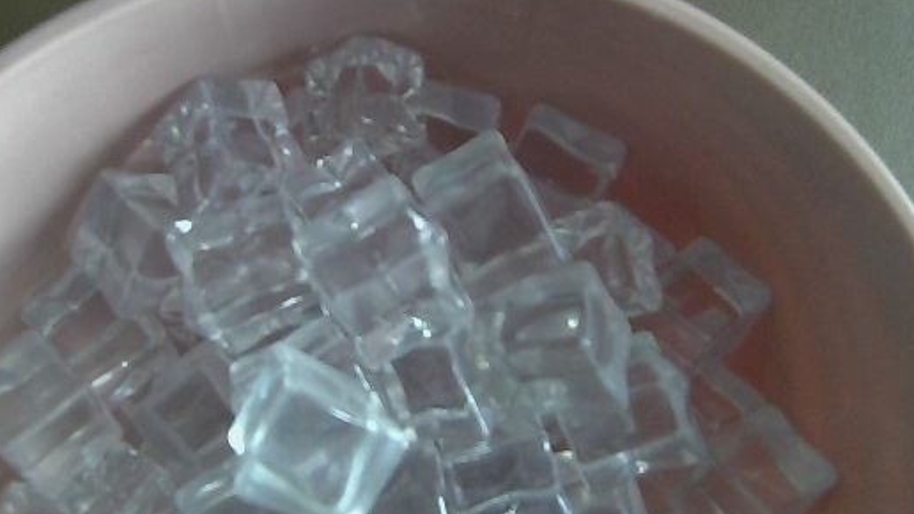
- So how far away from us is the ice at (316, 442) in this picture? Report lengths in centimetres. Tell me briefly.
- 13.0 centimeters from the camera.
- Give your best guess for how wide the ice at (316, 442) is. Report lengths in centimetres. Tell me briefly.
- Just about 2.7 centimeters.
